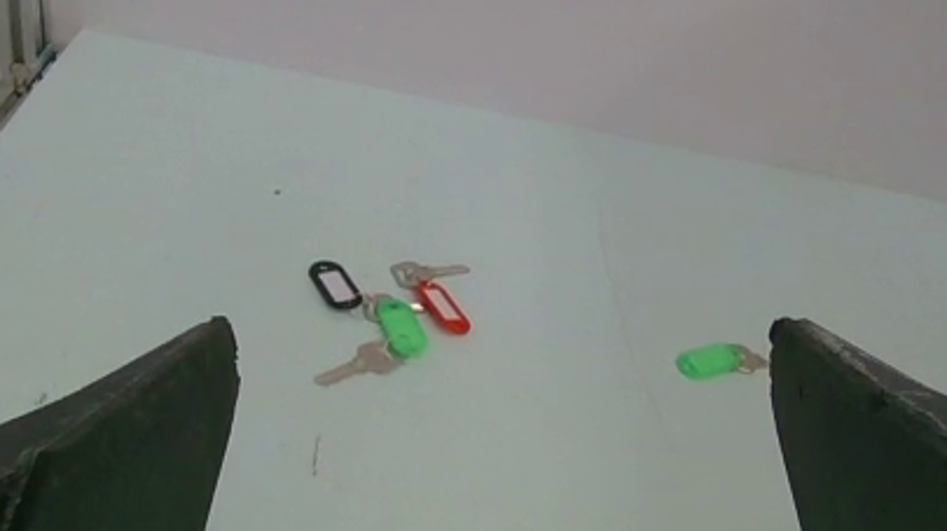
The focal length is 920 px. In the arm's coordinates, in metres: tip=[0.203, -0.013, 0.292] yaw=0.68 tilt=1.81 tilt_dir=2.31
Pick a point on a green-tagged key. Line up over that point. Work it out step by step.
Green-tagged key: pixel (401, 326)
Going straight down, the gripper lands: below the picture
Error right in the picture ≈ -0.003 m
Error up in the picture ≈ 0.302 m
Picture right, in the arm's axes = (cos(yaw), sin(yaw)) = (cos(0.68), sin(0.68)) = (0.778, 0.629)
Picture up, in the arm's axes = (-sin(yaw), cos(yaw)) = (-0.629, 0.778)
Move = error right · picture right + error up · picture up = -0.003 · (0.778, 0.629) + 0.302 · (-0.629, 0.778) = (-0.192, 0.233) m
New position = tip + move = (0.203, -0.013) + (-0.192, 0.233) = (0.011, 0.220) m
Length of the move = √((-0.192)² + 0.233²) = 0.302 m
Lined up before the move (within 0.02 m)? 0.302 ≥ 0.02, so no
